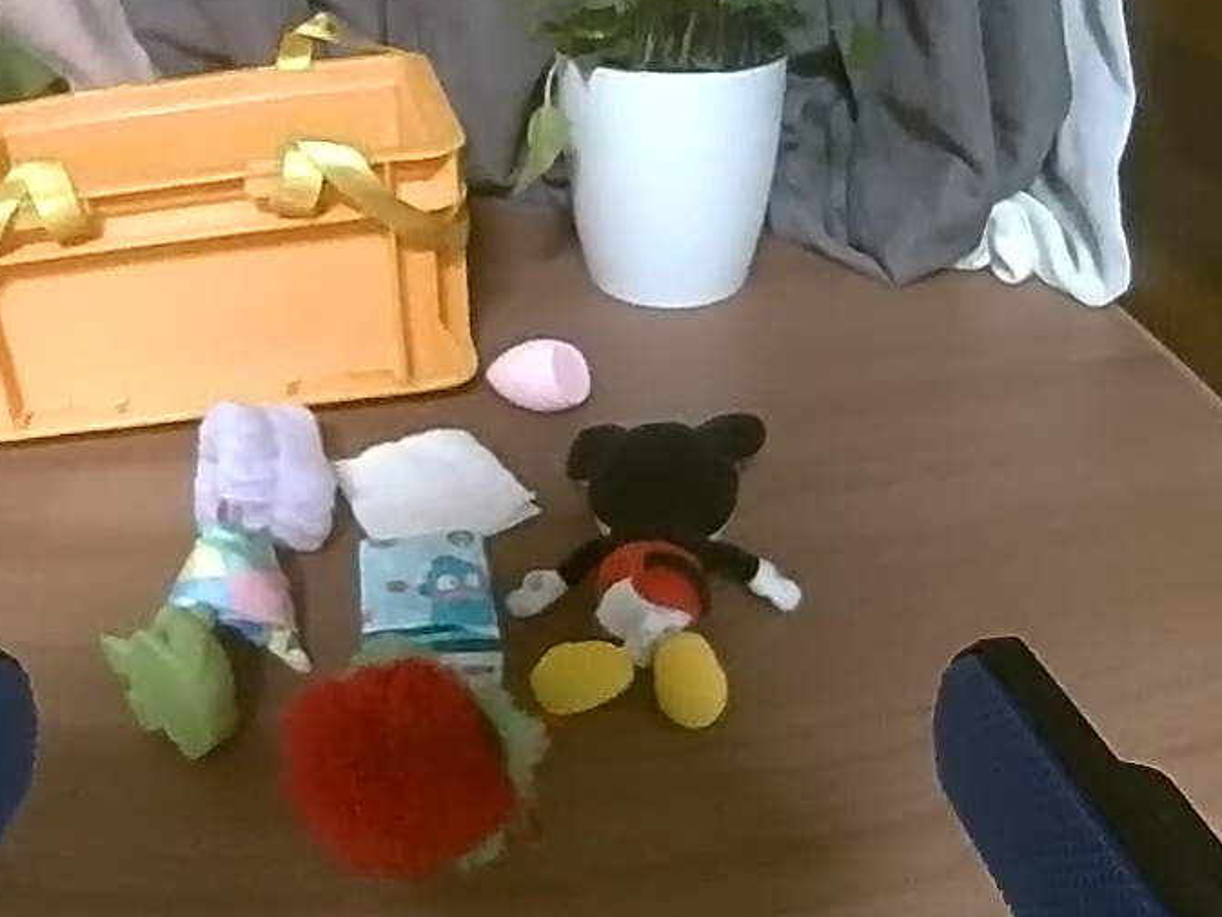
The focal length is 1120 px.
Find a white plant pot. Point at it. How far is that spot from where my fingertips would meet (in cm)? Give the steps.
Where the fingertips would meet: pixel (492, 631), depth ≈ 12.9 cm
White plant pot: pixel (672, 158), depth ≈ 62.3 cm
Forward = object depth - fingertip depth = 62.3 - 12.9 = 49.4 cm
Right of the fingertips ≈ 10.6 cm
Down from the fingertips ≈ -13.0 cm
Straight-line distance = √(forward² + right² + down²) = √(49.4² + 10.6² + (-13.0)²) = 52.2 cm
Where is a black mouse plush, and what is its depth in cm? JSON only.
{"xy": [663, 485], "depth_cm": 46.3}
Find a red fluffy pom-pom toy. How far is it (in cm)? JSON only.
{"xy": [400, 781], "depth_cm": 32.0}
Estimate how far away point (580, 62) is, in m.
0.619
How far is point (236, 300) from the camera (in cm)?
56.3
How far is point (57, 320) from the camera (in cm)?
55.2
